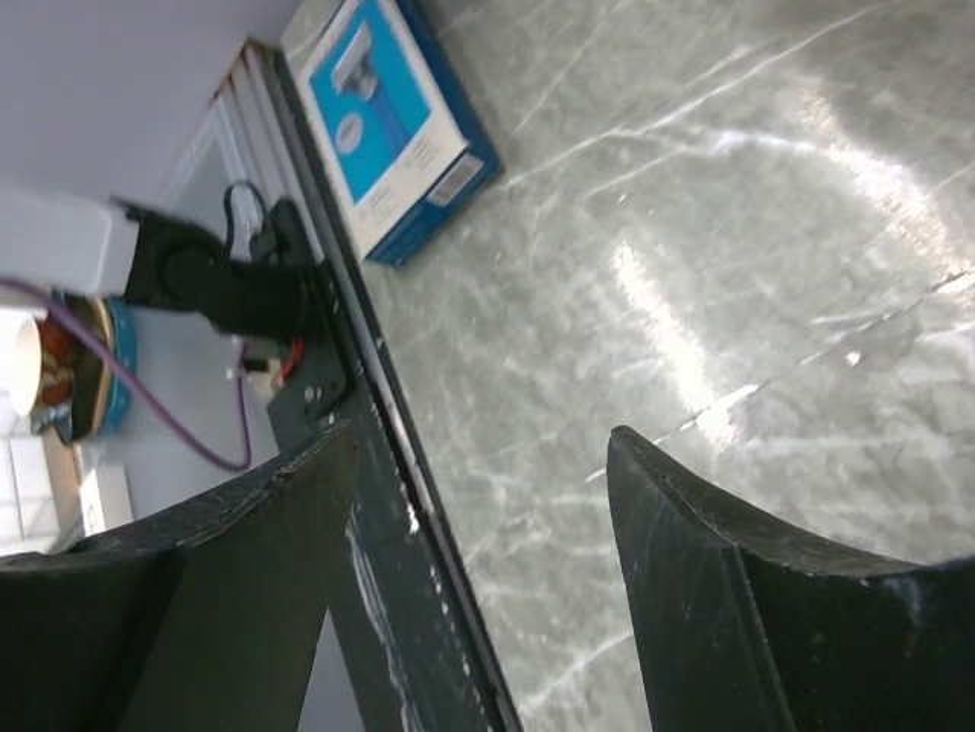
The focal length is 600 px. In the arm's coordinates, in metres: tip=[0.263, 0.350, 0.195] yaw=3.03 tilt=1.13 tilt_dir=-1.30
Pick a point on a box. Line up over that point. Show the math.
Box: at (407, 151)
Where the gripper would land: (723, 435)
Error right in the picture ≈ -0.182 m
Error up in the picture ≈ 0.184 m
Picture right, in the arm's axes = (cos(yaw), sin(yaw)) = (cos(3.03), sin(3.03)) = (-0.994, 0.111)
Picture up, in the arm's axes = (-sin(yaw), cos(yaw)) = (-0.111, -0.994)
Move = error right × picture right + error up × picture up = -0.182 × (-0.994, 0.111) + 0.184 × (-0.111, -0.994) = (0.160, -0.203) m
Target = tip + move = (0.263, 0.350) + (0.160, -0.203) = (0.423, 0.147) m
Distance to move = √(0.160² + (-0.203)²) = 0.258 m
Lined up already (within 0.02 m)? 0.258 ≥ 0.02, so no
